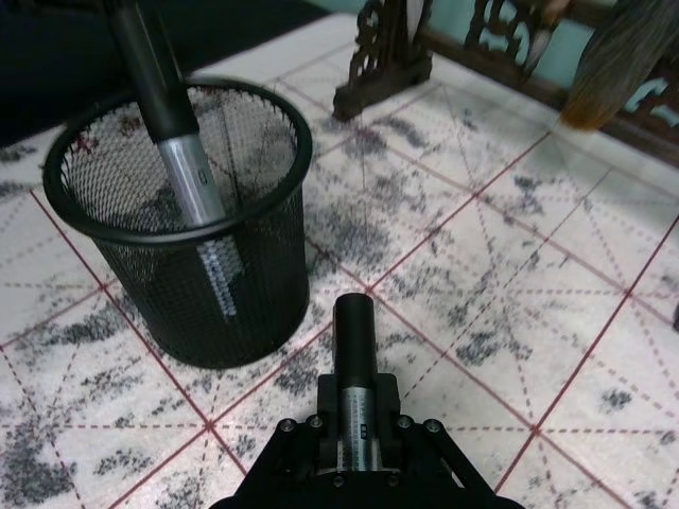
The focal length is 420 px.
Identify the one closer to the camera: the spot at x=191, y=198 or the spot at x=369, y=252.
Options: the spot at x=369, y=252 | the spot at x=191, y=198
the spot at x=191, y=198
Identify the one closer to the camera: the spot at x=477, y=30 or the spot at x=476, y=318.
Options: the spot at x=477, y=30 | the spot at x=476, y=318
the spot at x=476, y=318
Please compute the straight-line distance between the spot at x=342, y=320 and the spot at x=369, y=252.
Options: 37 millimeters | 75 millimeters
75 millimeters
